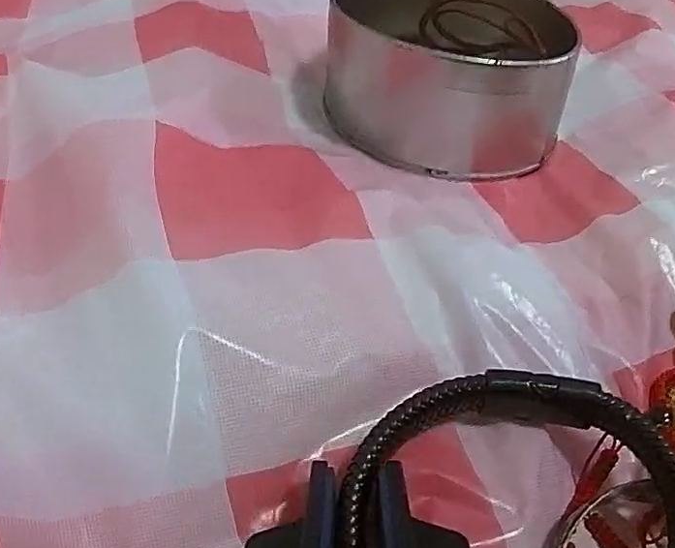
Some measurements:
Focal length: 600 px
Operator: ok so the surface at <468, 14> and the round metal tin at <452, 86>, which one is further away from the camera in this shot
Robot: Probably the surface at <468, 14>.
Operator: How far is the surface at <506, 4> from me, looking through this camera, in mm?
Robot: Roughly 239 mm from the viewpoint.
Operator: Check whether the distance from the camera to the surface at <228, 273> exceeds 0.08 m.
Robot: Yes
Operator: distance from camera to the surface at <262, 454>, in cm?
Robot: It's 12.2 cm away.
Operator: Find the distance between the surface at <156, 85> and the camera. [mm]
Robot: It's 198 mm away.
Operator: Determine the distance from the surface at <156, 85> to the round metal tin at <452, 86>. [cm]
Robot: About 10.2 cm.
